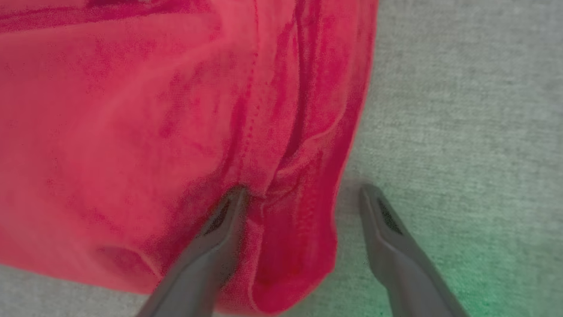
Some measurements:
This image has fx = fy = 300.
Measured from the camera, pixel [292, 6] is 0.10 m away.
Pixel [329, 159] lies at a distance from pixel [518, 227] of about 0.06 m.
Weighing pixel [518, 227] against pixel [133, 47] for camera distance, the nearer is pixel [518, 227].
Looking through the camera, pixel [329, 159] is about 0.10 m away.
